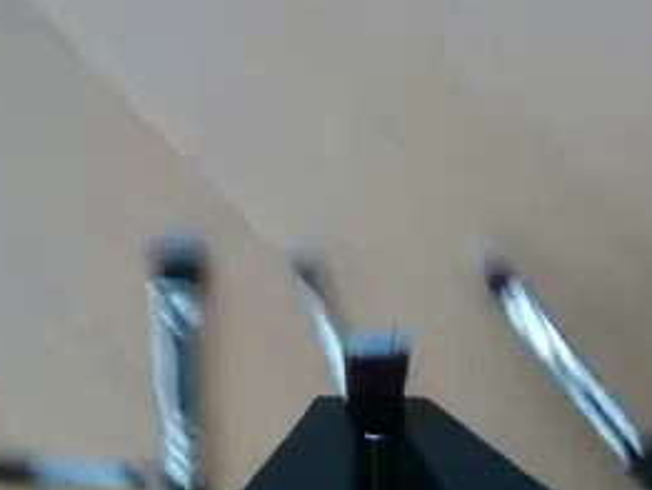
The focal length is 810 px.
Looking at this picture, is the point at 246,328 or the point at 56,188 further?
the point at 56,188

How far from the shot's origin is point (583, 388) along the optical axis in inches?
5.10

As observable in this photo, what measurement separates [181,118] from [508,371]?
8.7 centimetres

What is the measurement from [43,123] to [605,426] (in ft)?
0.478

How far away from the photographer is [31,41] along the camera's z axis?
20.0 cm

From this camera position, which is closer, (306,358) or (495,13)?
(495,13)

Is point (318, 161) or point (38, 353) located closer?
point (318, 161)

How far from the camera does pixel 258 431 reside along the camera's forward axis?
165mm

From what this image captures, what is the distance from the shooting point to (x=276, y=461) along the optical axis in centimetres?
8.3

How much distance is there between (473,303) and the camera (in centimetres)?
14.1

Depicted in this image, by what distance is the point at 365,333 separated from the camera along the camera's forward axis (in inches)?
5.97

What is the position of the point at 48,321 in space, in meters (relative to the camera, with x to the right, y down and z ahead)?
(-0.070, 0.019, 0.199)

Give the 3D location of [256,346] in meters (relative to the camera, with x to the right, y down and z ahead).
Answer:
(-0.015, 0.021, 0.165)

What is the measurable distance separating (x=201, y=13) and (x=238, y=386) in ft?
0.257

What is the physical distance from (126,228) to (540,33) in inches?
3.91

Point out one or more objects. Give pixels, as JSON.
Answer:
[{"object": "thin dark brush", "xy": [378, 366]}]

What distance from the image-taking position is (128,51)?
0.183 meters

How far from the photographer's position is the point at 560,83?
5.22 inches
